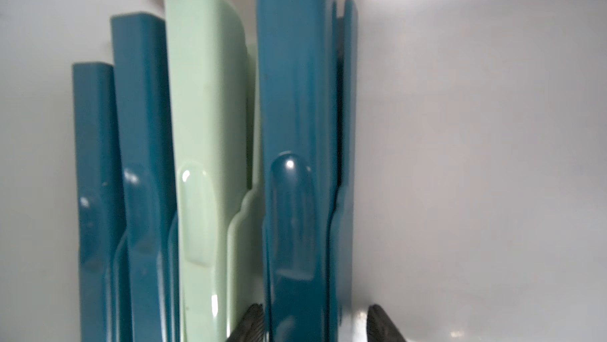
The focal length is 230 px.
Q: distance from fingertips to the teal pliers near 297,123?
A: About 0.08 meters.
